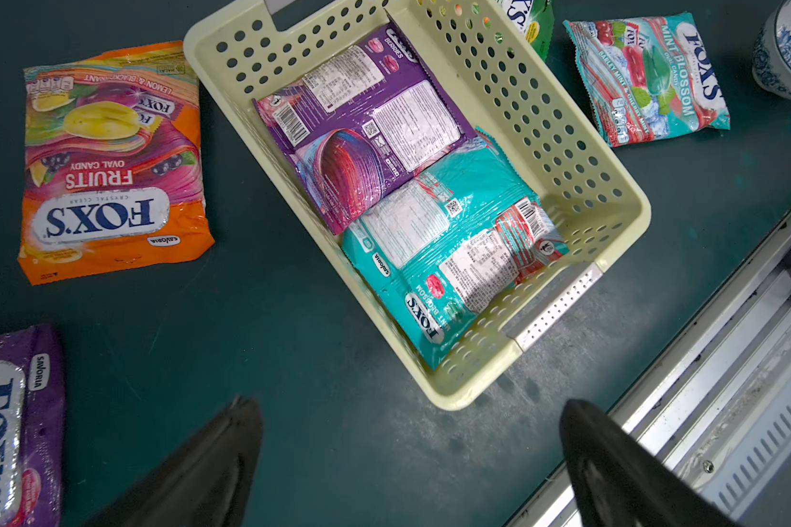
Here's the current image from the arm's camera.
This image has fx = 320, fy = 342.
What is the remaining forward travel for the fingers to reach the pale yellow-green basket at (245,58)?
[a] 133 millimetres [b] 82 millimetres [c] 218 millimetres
[c] 218 millimetres

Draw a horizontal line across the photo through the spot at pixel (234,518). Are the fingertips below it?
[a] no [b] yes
[a] no

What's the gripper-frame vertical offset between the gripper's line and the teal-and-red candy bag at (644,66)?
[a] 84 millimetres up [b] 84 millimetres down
[a] 84 millimetres up

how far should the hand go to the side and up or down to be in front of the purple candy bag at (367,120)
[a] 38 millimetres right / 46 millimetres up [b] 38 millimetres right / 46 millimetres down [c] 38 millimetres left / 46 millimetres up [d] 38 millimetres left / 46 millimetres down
[c] 38 millimetres left / 46 millimetres up

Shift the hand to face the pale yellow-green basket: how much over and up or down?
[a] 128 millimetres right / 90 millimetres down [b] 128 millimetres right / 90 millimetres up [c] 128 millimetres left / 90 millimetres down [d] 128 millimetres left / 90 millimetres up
[d] 128 millimetres left / 90 millimetres up

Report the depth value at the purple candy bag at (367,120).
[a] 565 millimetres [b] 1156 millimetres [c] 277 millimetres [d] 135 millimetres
[c] 277 millimetres

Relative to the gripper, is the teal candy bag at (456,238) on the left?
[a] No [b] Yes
[a] No

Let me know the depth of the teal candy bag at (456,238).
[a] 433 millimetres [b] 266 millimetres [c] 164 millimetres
[b] 266 millimetres

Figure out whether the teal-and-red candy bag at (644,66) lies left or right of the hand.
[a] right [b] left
[a] right

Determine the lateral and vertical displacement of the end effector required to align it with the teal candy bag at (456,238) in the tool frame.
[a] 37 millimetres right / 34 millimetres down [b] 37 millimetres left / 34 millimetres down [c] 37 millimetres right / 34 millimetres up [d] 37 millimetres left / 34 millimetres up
[a] 37 millimetres right / 34 millimetres down

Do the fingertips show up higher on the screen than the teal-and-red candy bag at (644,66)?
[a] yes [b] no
[b] no

